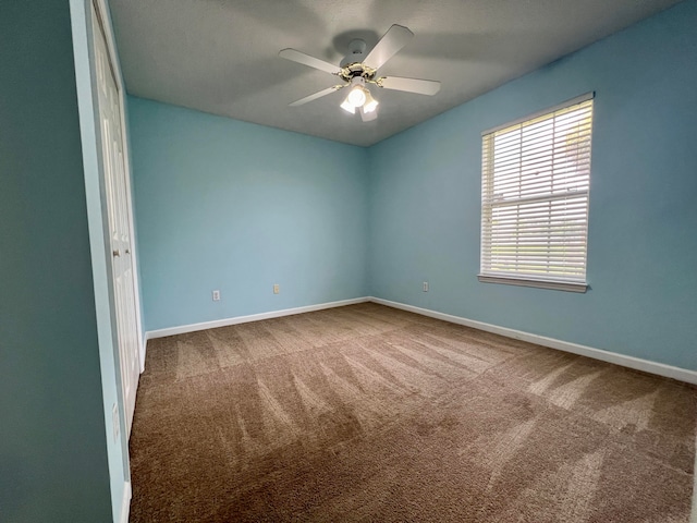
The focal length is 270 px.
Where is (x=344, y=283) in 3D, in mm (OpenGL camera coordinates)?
(-61, -356, -4352)

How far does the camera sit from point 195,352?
2.53 m

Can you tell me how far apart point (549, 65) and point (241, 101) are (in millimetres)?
2904

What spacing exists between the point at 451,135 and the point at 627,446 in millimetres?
3019

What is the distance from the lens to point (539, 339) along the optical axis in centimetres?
255

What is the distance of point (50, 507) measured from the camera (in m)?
0.76

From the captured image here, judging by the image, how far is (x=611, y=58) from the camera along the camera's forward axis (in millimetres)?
2049

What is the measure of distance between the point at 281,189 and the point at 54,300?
310 cm

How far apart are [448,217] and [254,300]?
264 centimetres

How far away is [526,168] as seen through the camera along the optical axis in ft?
8.50

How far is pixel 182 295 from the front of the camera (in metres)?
3.06

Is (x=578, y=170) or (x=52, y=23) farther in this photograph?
(x=578, y=170)

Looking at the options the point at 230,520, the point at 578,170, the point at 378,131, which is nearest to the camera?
the point at 230,520

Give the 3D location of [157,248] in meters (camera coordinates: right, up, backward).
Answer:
(-2.04, 0.13, -2.91)

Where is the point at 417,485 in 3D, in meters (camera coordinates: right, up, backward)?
(0.29, -0.93, -1.13)

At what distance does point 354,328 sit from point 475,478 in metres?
2.09

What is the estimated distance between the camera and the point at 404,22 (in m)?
1.83

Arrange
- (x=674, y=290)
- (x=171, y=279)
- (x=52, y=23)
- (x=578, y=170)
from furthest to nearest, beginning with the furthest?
(x=171, y=279) > (x=578, y=170) > (x=674, y=290) > (x=52, y=23)

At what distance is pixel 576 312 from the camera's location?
2.32m

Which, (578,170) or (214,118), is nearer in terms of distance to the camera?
(578,170)

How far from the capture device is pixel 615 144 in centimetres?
207

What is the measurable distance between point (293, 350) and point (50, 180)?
2.13m
